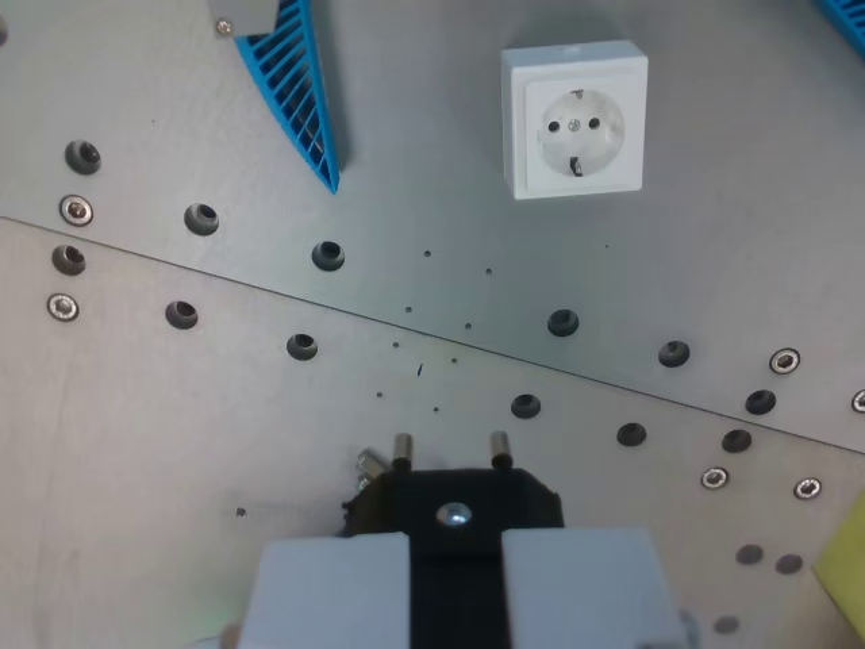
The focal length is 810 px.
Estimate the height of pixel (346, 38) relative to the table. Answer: about 0 millimetres
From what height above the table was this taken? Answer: about 425 millimetres
